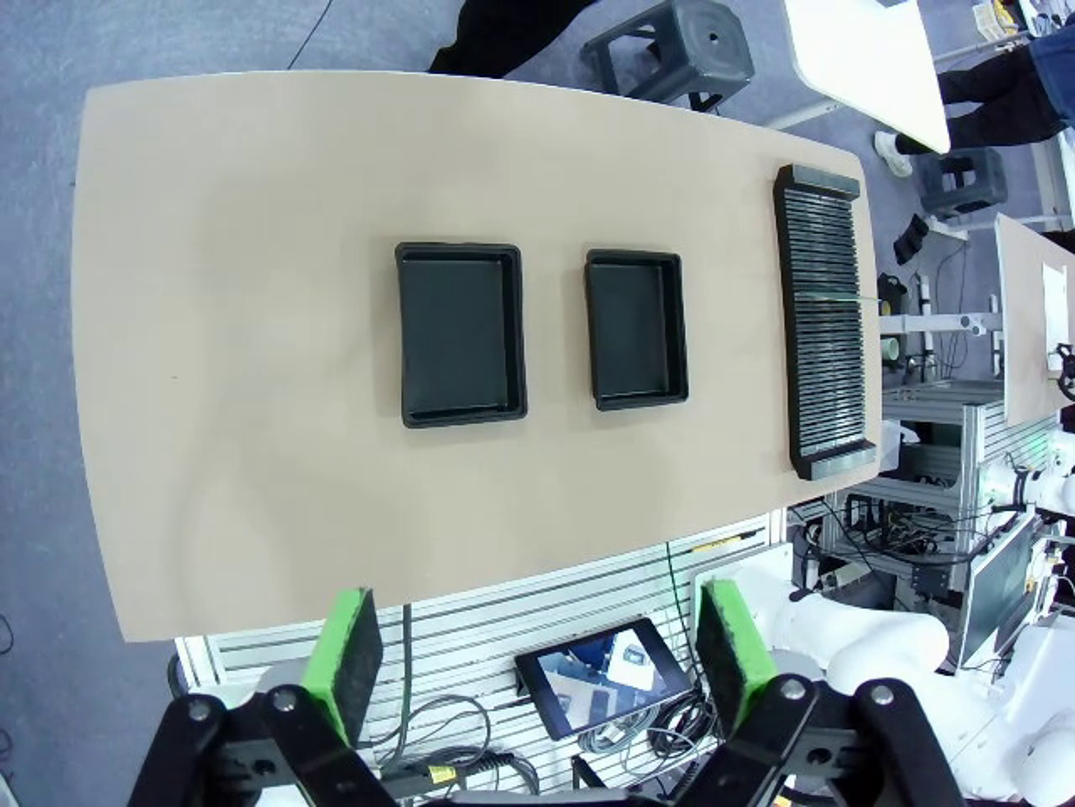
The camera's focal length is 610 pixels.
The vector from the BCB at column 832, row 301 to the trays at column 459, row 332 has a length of 611mm.
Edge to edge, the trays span 130mm.
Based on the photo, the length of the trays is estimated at 191mm.
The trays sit 652mm from the camera.
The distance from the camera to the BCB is 885mm.
